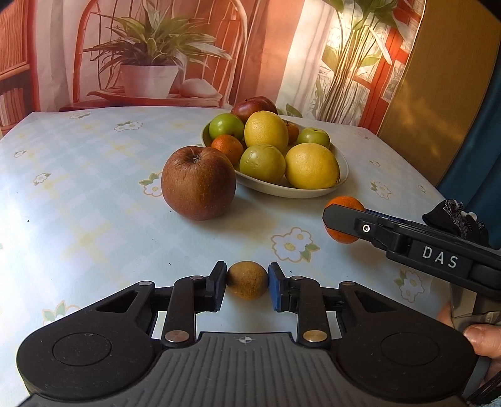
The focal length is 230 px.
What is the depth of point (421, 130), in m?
0.583
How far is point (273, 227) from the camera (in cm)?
21.9
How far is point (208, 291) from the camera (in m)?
0.104
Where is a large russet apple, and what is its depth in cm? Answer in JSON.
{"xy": [199, 183], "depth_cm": 17.3}
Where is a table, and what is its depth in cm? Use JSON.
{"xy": [94, 175], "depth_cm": 22.2}
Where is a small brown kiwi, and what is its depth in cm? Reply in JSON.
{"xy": [247, 279], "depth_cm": 13.6}
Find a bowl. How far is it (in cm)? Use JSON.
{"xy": [313, 191], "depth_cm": 22.7}
